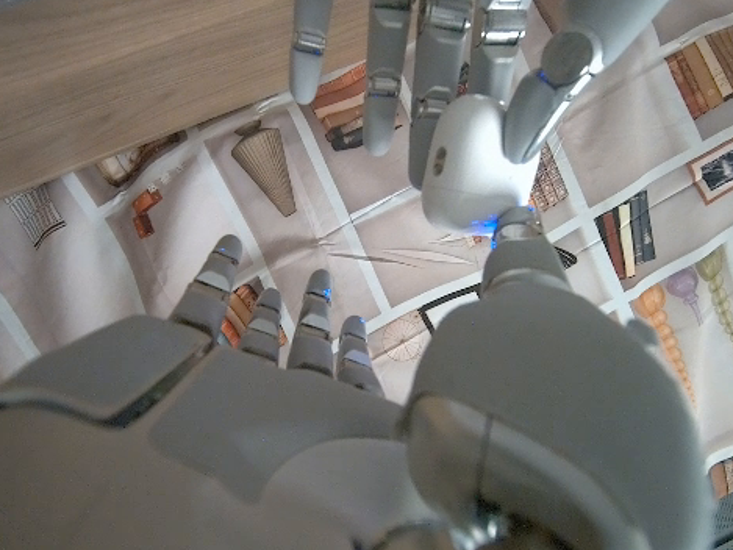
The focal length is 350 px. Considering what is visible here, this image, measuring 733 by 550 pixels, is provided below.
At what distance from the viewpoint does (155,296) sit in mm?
508

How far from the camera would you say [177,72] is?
39.4 centimetres

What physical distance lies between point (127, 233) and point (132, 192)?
5.7 cm

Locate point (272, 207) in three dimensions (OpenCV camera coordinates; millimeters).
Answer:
(-148, -97, 537)

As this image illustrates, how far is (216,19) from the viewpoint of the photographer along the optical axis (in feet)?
1.152

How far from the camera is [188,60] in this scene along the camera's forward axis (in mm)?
383

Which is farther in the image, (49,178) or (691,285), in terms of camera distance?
(691,285)

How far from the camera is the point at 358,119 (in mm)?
542

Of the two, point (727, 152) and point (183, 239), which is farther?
point (727, 152)

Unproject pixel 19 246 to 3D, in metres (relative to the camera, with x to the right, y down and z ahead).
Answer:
(-0.513, -0.039, 0.484)

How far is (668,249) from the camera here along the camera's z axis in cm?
59.0

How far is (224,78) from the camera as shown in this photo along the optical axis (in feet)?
1.441

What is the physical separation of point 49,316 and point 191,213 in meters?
0.260

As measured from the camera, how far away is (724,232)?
23.46 inches

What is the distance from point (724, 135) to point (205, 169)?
2.637 ft

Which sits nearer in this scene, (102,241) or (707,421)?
(102,241)

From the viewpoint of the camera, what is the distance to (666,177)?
586mm

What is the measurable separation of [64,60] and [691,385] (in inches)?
36.69

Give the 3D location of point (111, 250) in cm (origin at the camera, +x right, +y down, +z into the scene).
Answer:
(-39.3, -3.4, 51.3)

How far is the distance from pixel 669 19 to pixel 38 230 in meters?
1.014

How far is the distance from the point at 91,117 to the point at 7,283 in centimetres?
28.6
